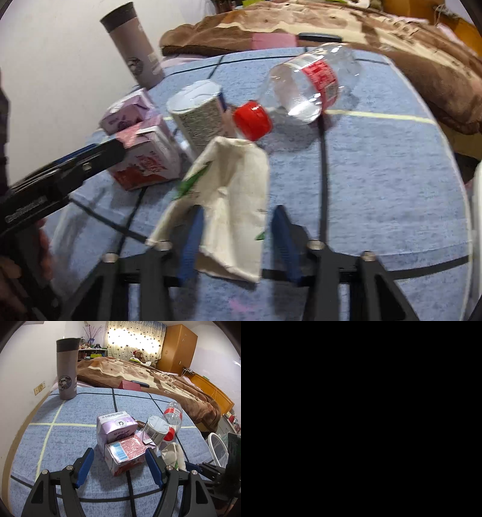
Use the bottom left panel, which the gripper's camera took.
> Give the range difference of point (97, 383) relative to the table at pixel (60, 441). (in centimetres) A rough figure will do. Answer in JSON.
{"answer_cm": 30}
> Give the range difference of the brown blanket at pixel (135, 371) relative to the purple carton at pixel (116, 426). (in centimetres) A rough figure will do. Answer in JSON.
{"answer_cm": 72}
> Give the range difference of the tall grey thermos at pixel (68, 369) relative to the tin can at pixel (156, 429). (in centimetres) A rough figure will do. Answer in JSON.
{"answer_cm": 5}
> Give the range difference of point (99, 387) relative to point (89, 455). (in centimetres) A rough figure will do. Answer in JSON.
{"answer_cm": 37}
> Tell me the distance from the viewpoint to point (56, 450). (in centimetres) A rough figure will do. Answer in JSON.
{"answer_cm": 14}
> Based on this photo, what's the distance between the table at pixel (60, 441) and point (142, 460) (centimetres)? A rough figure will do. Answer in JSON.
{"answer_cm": 16}
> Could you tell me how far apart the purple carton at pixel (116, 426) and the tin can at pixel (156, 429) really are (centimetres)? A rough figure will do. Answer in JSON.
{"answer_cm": 7}
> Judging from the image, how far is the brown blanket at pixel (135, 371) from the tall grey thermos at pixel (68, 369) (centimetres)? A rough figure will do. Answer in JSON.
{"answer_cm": 82}
